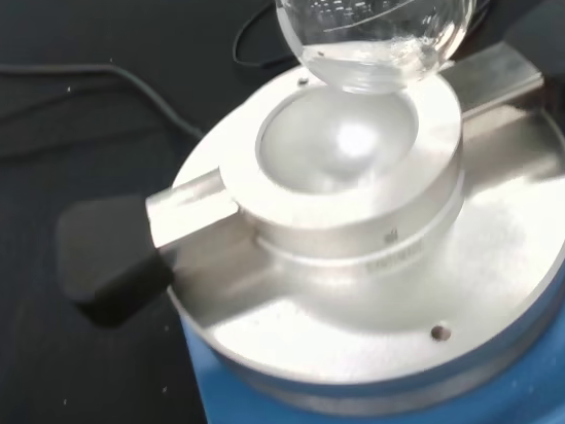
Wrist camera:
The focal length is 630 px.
The raised metal block near (349,191) sits 18cm from the camera.
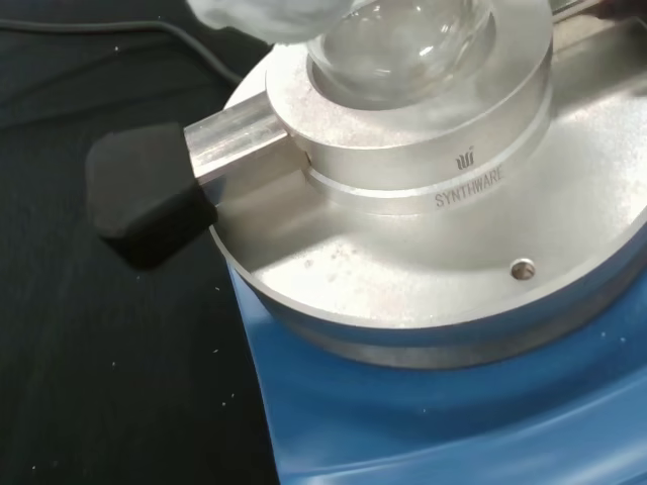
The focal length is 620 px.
The spot at (97,462) sits 25cm from the camera.
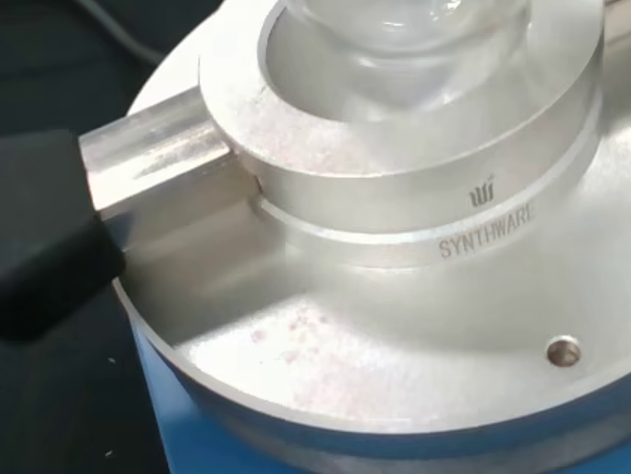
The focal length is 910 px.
The spot at (187,221) sits 18cm from the camera.
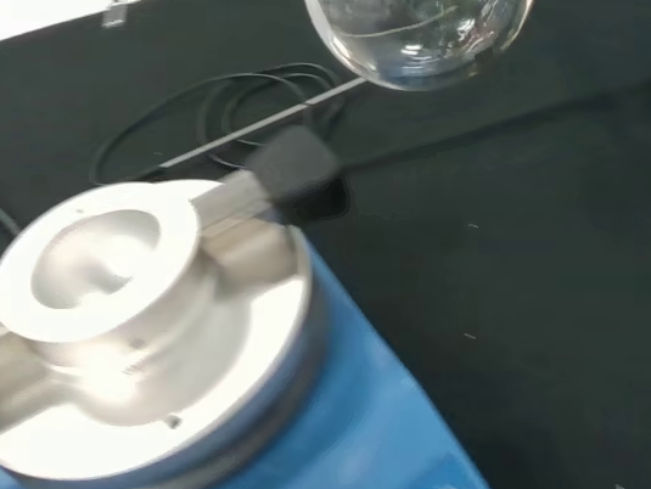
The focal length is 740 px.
The spot at (517,382) sits 34cm from the camera.
